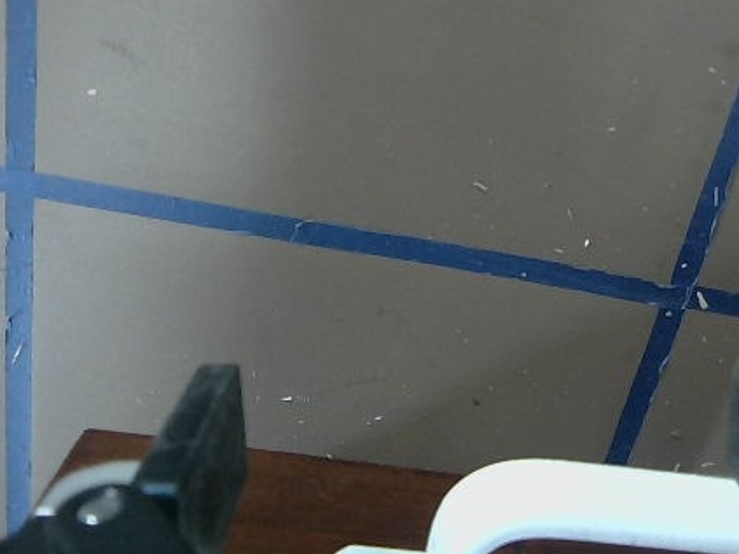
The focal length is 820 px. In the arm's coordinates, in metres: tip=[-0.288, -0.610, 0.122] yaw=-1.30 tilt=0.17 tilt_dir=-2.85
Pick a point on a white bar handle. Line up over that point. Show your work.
White bar handle: at (589, 507)
Going straight down, the gripper lands at: (467, 145)
Error right in the image ≈ 0.021 m
Error up in the image ≈ -0.030 m
Image right, in the arm's axes = (cos(yaw), sin(yaw)) = (cos(-1.30), sin(-1.30)) = (0.267, -0.964)
Image up, in the arm's axes = (-sin(yaw), cos(yaw)) = (0.964, 0.267)
Move = error right · image right + error up · image up = 0.021 · (0.267, -0.964) + (-0.030) · (0.964, 0.267) = (-0.023, -0.028) m
Goal = tip + move = (-0.288, -0.610) + (-0.023, -0.028) = (-0.311, -0.638) m
Length of the move = √((-0.023)² + (-0.028)²) = 0.036 m
Already lined up (within 0.02 m)? 0.036 ≥ 0.02, so no
